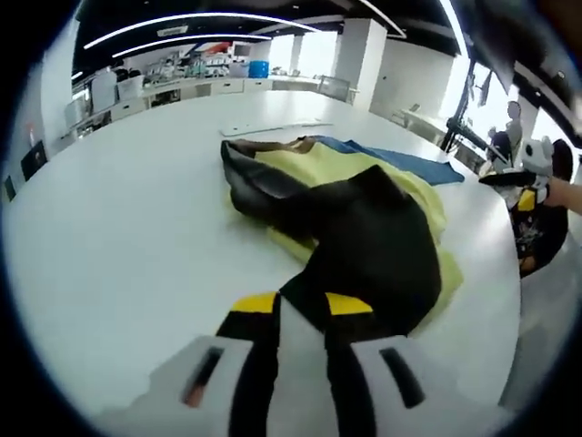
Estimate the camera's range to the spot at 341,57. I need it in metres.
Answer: From where the picture was taken, the spot at 341,57 is about 3.368 m away.
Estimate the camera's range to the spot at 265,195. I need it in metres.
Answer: From where the picture was taken, the spot at 265,195 is about 0.156 m away.
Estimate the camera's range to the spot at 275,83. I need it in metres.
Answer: From where the picture was taken, the spot at 275,83 is about 2.279 m away.
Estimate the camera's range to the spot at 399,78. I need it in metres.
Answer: From where the picture was taken, the spot at 399,78 is about 3.485 m away.
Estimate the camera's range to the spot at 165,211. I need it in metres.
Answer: From where the picture was taken, the spot at 165,211 is about 0.165 m away.
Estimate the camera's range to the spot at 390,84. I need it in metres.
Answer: From where the picture was taken, the spot at 390,84 is about 3.732 m away.
